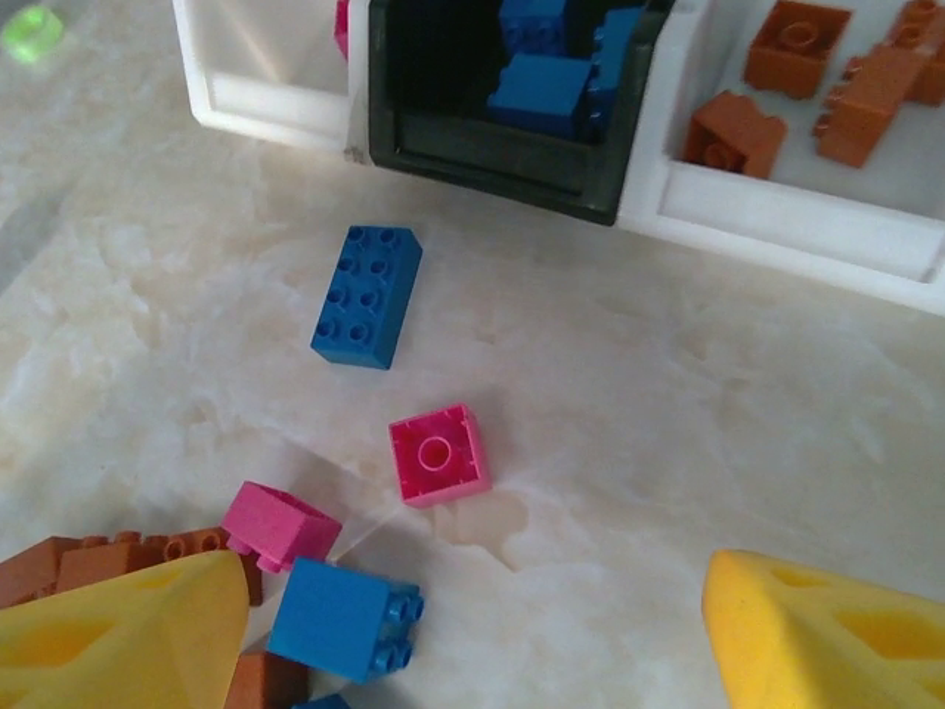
Prompt: From the camera's view, is it untrue that the short blue brick seen at x=359, y=325 is not to the right of the square blue brick seen at x=539, y=95?
Response: no

Prompt: To bring the square blue brick seen at x=539, y=95 horizontally closer to the short blue brick seen at x=359, y=325, is moving it leftward in the image the wrong way?
Response: no

